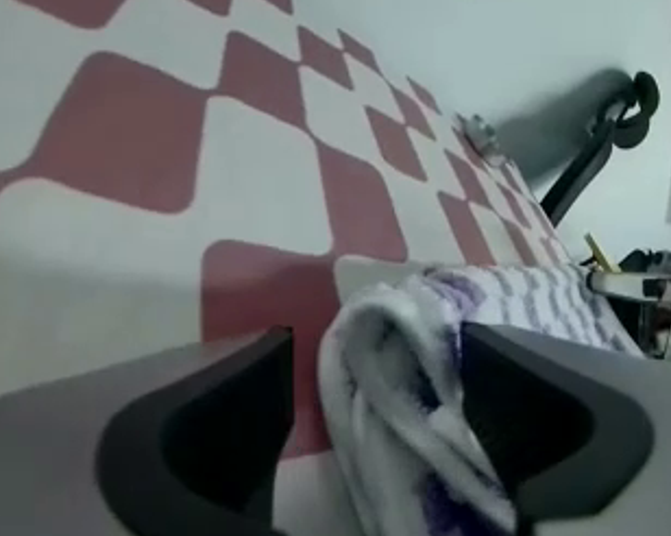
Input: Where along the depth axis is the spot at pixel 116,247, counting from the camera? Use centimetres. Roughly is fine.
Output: The camera is 11 centimetres from the spot at pixel 116,247.
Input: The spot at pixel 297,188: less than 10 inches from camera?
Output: yes
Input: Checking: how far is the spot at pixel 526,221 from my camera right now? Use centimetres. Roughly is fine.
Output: Approximately 46 centimetres.
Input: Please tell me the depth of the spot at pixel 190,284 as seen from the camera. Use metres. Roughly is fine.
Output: Approximately 0.13 metres.
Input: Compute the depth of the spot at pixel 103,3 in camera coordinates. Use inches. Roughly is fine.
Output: The spot at pixel 103,3 sits about 5 inches away.
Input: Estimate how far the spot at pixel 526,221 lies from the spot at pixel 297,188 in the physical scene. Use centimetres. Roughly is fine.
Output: It comes to 42 centimetres.
